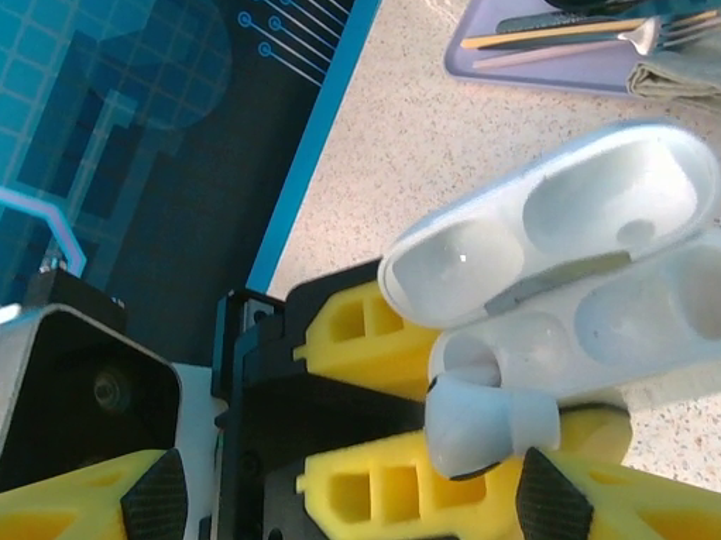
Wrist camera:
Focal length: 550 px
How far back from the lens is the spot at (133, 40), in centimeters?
approximately 61.7 centimeters

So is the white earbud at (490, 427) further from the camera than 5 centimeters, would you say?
yep

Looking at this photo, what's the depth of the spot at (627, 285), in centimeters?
approximately 9.4 centimeters

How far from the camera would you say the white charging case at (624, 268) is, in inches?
approximately 3.7 inches

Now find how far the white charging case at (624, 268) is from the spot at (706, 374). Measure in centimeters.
approximately 2.1 centimeters

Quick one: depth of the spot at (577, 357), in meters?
approximately 0.097 meters

